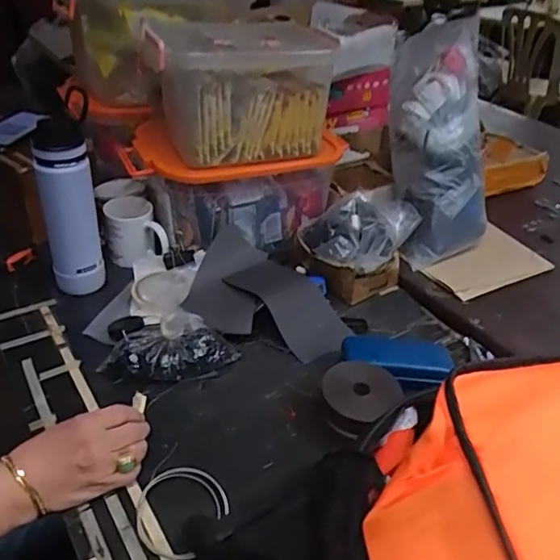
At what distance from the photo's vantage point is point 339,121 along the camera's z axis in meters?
1.191

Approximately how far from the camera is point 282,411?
681 mm

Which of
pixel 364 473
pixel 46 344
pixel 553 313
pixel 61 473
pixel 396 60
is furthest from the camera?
pixel 396 60

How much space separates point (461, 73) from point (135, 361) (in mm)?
710

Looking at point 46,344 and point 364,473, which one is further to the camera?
point 46,344

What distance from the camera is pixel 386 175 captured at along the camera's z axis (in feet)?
3.499

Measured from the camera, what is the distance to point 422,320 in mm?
864

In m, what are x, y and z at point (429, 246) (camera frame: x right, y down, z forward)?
(0.263, -0.059, 0.942)

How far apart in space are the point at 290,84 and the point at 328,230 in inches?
8.92

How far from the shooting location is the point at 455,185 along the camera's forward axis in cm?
91.3

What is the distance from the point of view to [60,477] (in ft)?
1.802

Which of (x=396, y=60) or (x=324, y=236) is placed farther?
(x=396, y=60)

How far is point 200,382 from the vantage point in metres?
0.708

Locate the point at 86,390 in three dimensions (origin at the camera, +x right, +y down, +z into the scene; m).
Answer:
(-0.262, 0.150, 0.727)

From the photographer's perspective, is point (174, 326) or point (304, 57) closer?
point (174, 326)

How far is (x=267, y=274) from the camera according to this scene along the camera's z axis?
0.883m

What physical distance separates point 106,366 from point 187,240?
26.5 cm

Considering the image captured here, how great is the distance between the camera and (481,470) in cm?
39.9

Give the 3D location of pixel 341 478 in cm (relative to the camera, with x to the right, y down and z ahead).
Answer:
(5.5, 17.6, 47.4)

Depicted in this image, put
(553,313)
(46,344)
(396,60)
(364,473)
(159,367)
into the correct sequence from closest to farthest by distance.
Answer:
(364,473) → (159,367) → (46,344) → (553,313) → (396,60)

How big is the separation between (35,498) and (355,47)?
38.04 inches

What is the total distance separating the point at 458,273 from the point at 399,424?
45.2 centimetres

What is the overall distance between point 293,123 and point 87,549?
626 mm
